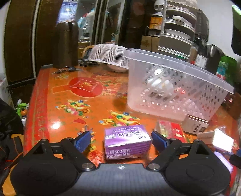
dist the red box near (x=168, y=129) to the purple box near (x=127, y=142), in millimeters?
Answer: 90 millimeters
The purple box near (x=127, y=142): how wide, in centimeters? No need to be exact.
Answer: 5 centimeters
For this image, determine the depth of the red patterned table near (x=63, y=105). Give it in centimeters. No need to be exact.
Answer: 24 centimeters
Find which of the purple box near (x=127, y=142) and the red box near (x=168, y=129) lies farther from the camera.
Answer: the red box
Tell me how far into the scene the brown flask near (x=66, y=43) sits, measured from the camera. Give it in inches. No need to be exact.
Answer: 18 inches
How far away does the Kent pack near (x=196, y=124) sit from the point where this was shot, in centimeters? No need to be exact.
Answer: 19 centimeters
